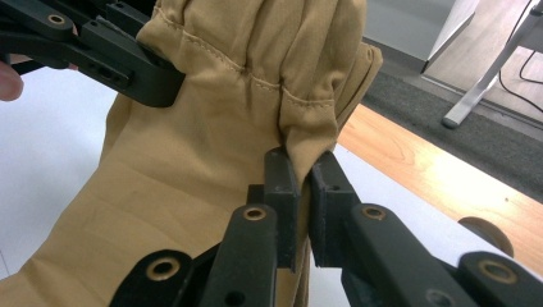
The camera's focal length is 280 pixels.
Input: Quick check: how far is the spot at pixel [48, 145] from the cloth at [224, 120]?
Output: 30.3 cm
